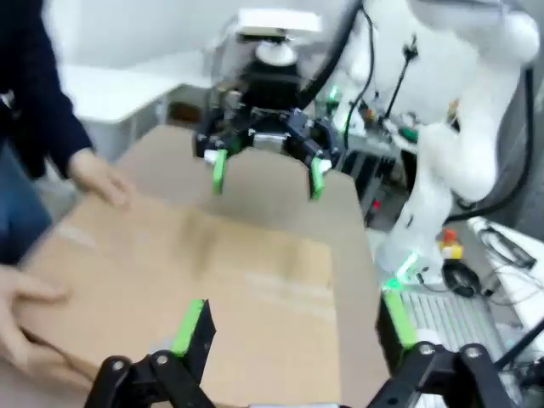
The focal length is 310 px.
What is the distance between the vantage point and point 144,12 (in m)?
1.782

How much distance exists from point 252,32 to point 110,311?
1.023 feet

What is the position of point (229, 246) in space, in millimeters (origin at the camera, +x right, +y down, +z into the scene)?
(-52, 47, 378)

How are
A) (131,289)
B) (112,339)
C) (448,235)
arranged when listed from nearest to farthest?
(112,339), (131,289), (448,235)

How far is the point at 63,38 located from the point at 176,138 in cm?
125.1

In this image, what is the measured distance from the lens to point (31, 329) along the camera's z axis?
0.212m

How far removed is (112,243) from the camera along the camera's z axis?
32.9 cm

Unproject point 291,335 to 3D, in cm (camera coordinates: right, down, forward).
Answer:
(1.9, 12.9, 29.6)

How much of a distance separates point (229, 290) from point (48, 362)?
0.676ft

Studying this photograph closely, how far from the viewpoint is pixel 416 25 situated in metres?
2.506

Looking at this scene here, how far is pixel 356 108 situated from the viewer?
170.3cm

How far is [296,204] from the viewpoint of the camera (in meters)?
0.685

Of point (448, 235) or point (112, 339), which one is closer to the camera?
point (112, 339)

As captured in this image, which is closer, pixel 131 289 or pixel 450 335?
pixel 131 289

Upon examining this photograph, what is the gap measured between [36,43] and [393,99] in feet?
7.055

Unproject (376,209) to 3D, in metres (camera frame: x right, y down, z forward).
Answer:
(0.836, 0.008, 2.379)

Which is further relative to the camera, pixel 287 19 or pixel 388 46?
pixel 388 46

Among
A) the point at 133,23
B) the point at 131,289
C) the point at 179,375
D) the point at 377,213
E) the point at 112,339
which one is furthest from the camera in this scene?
the point at 377,213

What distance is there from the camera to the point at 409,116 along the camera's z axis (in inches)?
101.80

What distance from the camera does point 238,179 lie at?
2.314 feet

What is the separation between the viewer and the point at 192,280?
0.320 m

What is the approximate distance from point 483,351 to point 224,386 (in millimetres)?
218

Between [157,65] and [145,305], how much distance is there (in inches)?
72.31
